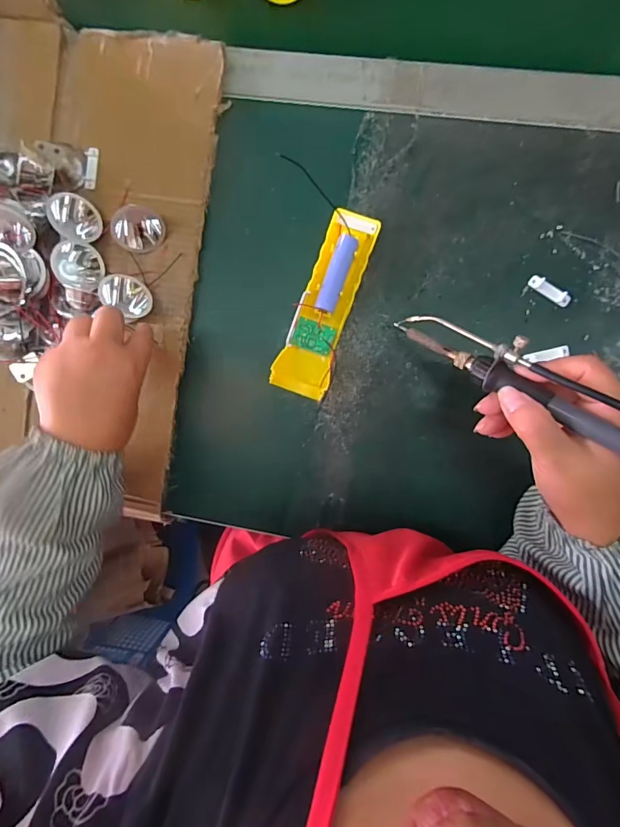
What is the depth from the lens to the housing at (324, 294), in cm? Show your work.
Opposite edges: (354, 213), (294, 394)
Actual size parallel to the image plane ~ 16.9 cm
Size in the image = sqrt((354 - 294)**2 + (394 - 213)**2) = 191 px
Focal length ~ 410 px
Depth = focal length * actual size / size in the image = 410 * 16.9 / 191 = 36.3 cm
